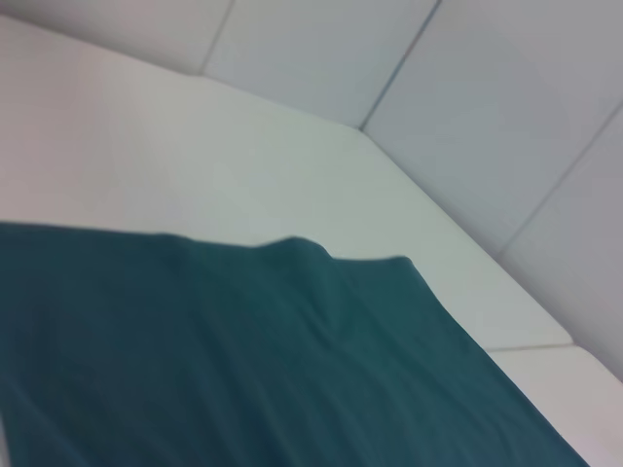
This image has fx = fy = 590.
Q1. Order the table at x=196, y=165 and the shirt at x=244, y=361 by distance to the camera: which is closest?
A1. The shirt

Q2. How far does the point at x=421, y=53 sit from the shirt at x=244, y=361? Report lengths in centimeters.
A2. 86 cm

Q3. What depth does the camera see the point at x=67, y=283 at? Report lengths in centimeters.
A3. 42 cm

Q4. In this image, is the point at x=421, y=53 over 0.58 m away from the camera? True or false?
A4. True

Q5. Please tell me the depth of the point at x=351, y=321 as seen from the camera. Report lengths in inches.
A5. 22 in

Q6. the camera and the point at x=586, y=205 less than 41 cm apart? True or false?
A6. False

